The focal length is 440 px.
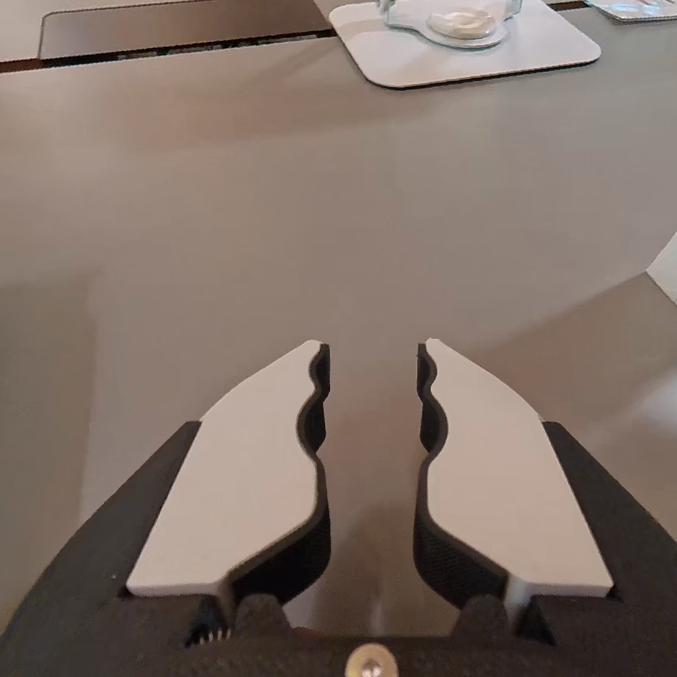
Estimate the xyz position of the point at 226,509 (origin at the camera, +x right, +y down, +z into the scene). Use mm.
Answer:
(-19, 29, 74)

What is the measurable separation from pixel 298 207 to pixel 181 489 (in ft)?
0.776

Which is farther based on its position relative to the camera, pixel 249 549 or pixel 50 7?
pixel 50 7

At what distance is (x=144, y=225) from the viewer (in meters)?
0.282

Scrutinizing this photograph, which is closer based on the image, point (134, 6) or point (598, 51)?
point (598, 51)

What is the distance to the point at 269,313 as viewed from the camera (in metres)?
0.237

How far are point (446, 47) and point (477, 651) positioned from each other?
0.477 metres

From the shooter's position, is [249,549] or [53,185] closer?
[249,549]

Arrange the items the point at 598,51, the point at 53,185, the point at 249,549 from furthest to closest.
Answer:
the point at 598,51
the point at 53,185
the point at 249,549

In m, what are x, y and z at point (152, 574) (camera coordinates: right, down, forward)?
(-0.027, 0.035, 0.064)

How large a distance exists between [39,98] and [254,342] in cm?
30.1

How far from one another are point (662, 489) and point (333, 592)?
0.143m

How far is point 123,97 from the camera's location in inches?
14.76

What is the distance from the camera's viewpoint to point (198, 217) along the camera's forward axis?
28.6cm

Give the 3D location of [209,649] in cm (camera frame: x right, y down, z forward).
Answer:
(-1.5, 3.7, 5.0)

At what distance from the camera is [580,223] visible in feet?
0.889

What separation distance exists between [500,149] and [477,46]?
14.7cm

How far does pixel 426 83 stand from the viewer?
37.5cm

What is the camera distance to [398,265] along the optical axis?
255 millimetres

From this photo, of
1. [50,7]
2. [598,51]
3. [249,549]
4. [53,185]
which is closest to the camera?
[249,549]

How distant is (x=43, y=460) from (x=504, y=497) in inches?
7.73

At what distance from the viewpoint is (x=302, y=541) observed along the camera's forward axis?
0.067 meters

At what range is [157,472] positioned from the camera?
8.3cm
